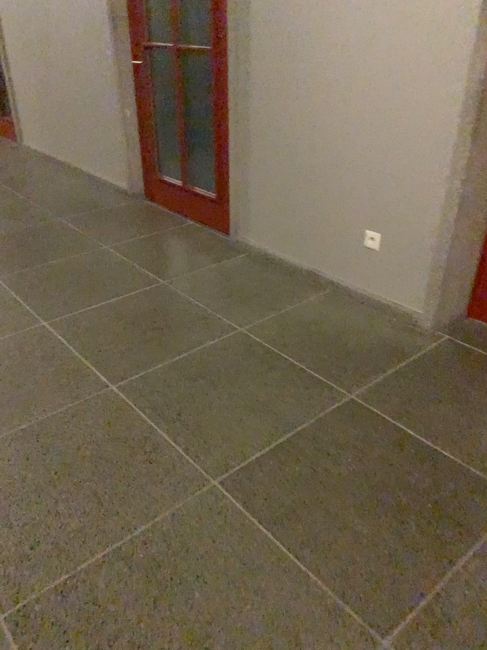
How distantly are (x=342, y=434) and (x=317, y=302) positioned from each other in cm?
101

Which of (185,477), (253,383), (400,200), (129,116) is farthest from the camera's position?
(129,116)

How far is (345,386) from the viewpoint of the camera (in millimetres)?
2211

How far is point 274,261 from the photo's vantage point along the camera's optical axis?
10.6ft

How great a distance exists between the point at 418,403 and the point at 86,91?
3646 millimetres

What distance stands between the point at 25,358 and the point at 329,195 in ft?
5.47

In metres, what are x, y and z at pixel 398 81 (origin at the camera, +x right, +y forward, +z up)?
(0.65, 2.26, 0.99)

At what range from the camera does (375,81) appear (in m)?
2.34

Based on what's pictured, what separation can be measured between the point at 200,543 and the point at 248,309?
4.62ft

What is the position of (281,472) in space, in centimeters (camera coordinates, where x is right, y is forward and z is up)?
(13, 179, -51)

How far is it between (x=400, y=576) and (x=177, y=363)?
1250mm

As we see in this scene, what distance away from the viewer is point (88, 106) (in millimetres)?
4363

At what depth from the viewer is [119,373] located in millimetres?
2287

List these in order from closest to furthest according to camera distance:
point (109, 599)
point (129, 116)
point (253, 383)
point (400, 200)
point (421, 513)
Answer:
point (109, 599) < point (421, 513) < point (253, 383) < point (400, 200) < point (129, 116)

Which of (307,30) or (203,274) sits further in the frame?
(203,274)

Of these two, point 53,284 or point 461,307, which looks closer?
point 461,307

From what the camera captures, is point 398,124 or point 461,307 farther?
point 461,307

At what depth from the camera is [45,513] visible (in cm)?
165

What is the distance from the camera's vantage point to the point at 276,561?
1506 mm

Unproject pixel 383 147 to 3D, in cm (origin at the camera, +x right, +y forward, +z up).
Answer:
(63, 242, 77)

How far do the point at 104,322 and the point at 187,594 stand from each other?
1.52 metres

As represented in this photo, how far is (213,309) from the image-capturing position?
2779 mm

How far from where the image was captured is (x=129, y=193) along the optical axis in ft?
14.3
